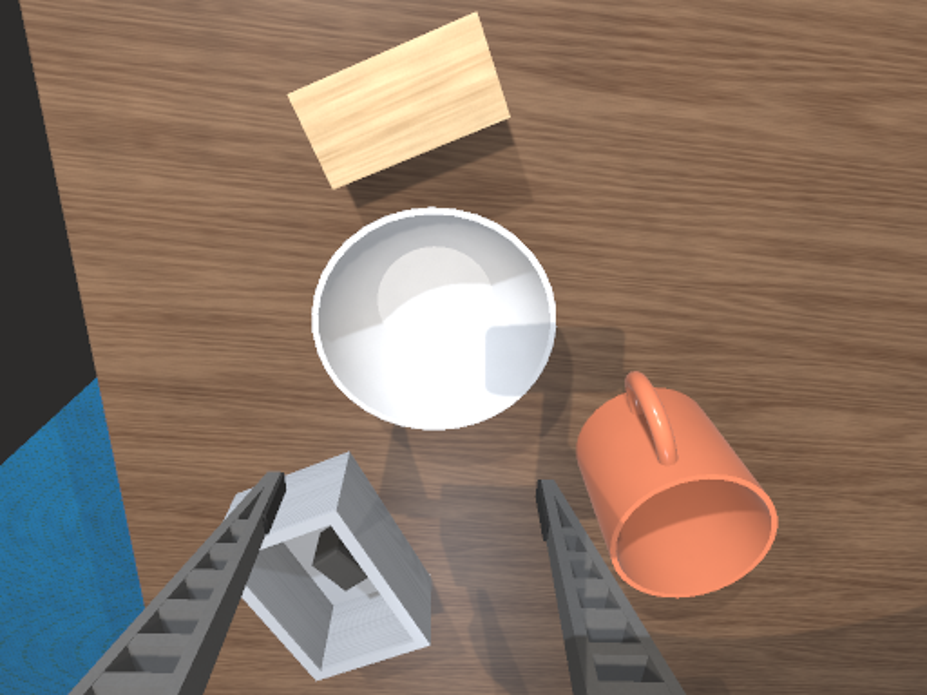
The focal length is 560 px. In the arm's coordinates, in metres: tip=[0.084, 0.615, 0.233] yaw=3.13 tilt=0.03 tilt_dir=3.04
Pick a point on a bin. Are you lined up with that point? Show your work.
Bin: at (317, 605)
Spot straight below the gripper: (423, 301)
Error right in the picture: about -0.072 m
Error up in the picture: about -0.230 m
Picture right, in the arm's axes = (cos(yaw), sin(yaw)) = (cos(3.13), sin(3.13)) = (-1.000, 0.012)
Picture up, in the arm's axes = (-sin(yaw), cos(yaw)) = (-0.012, -1.000)
Move = error right * picture right + error up * picture up = -0.072 * (-1.000, 0.012) + (-0.230) * (-0.012, -1.000) = (0.075, 0.229) m
New position = tip + move = (0.084, 0.615) + (0.075, 0.229) = (0.159, 0.844) m
Length of the move = sqrt(0.075^2 + 0.229^2) = 0.241 m
Lined up (within 0.02 m)? 0.241 >= 0.02, so no
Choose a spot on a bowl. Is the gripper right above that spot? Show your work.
Bowl: at (433, 319)
Spot straight below the gripper: (423, 301)
Error right in the picture: about 0.005 m
Error up in the picture: about -0.011 m
Picture right, in the arm's axes = (cos(yaw), sin(yaw)) = (cos(3.13), sin(3.13)) = (-1.000, 0.012)
Picture up, in the arm's axes = (-sin(yaw), cos(yaw)) = (-0.012, -1.000)
Move = error right * picture right + error up * picture up = 0.005 * (-1.000, 0.012) + (-0.011) * (-0.012, -1.000) = (-0.005, 0.011) m
New position = tip + move = (0.084, 0.615) + (-0.005, 0.011) = (0.079, 0.626) m
Length of the move = sqrt((-0.005)^2 + 0.011^2) = 0.012 m
Lined up (within 0.02 m)? 0.012 < 0.02, so yes
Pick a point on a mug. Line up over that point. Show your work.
Mug: at (678, 520)
Spot straight below the gripper: (423, 301)
Error right in the picture: about 0.163 m
Error up in the picture: about -0.134 m
Picture right, in the arm's axes = (cos(yaw), sin(yaw)) = (cos(3.13), sin(3.13)) = (-1.000, 0.012)
Picture up, in the arm's axes = (-sin(yaw), cos(yaw)) = (-0.012, -1.000)
Move = error right * picture right + error up * picture up = 0.163 * (-1.000, 0.012) + (-0.134) * (-0.012, -1.000) = (-0.161, 0.136) m
New position = tip + move = (0.084, 0.615) + (-0.161, 0.136) = (-0.077, 0.751) m
Length of the move = sqrt((-0.161)^2 + 0.136^2) = 0.211 m
Lined up already (within 0.02 m)? 0.211 >= 0.02, so no
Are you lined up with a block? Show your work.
Block: at (402, 102)
Spot straight below the gripper: (423, 301)
Error right in the picture: about -0.010 m
Error up in the picture: about 0.102 m
Picture right, in the arm's axes = (cos(yaw), sin(yaw)) = (cos(3.13), sin(3.13)) = (-1.000, 0.012)
Picture up, in the arm's axes = (-sin(yaw), cos(yaw)) = (-0.012, -1.000)
Move = error right * picture right + error up * picture up = -0.010 * (-1.000, 0.012) + 0.102 * (-0.012, -1.000) = (0.009, -0.102) m
New position = tip + move = (0.084, 0.615) + (0.009, -0.102) = (0.093, 0.513) m
Length of the move = sqrt(0.009^2 + (-0.102)^2) = 0.102 m
Lined up (within 0.02 m)? 0.102 >= 0.02, so no
